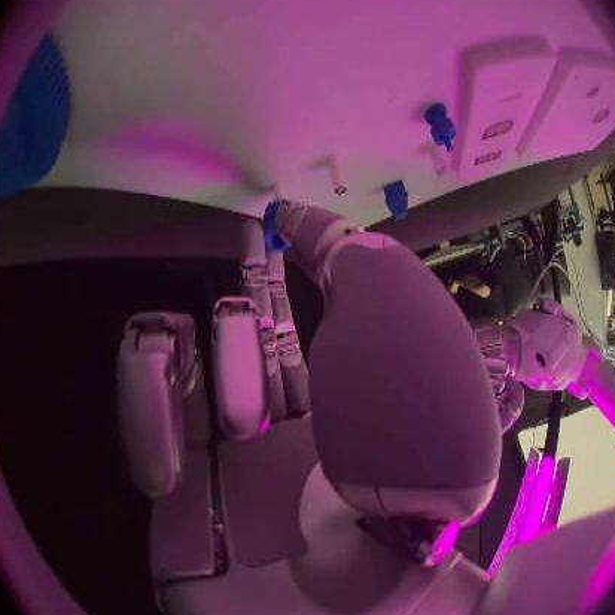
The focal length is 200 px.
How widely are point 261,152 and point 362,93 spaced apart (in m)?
0.06

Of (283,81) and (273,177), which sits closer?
(283,81)

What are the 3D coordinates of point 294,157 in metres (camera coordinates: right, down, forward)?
(-0.009, -0.071, 0.105)

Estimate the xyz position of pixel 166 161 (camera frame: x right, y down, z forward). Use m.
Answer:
(-0.073, -0.058, 0.077)

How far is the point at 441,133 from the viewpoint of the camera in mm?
79

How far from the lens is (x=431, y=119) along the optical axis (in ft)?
0.26

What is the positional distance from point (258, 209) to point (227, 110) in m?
0.09

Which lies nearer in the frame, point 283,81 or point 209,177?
point 283,81

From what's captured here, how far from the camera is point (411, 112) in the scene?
8.0 centimetres

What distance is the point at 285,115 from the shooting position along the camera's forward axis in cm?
7.6

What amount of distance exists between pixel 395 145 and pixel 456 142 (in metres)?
0.05

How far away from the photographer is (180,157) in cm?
7.9

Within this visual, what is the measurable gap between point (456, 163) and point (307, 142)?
129 millimetres

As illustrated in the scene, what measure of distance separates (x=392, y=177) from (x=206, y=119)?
0.469ft

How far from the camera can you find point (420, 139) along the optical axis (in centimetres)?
10.1

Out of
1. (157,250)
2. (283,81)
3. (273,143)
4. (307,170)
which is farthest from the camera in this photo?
(157,250)

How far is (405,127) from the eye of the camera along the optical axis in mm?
92

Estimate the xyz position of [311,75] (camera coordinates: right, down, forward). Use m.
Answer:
(0.001, -0.074, 0.059)

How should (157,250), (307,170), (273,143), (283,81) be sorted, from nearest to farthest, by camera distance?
(283,81) → (273,143) → (307,170) → (157,250)

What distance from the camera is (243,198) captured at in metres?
0.13

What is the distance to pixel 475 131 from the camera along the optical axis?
0.260ft

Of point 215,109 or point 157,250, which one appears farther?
point 157,250
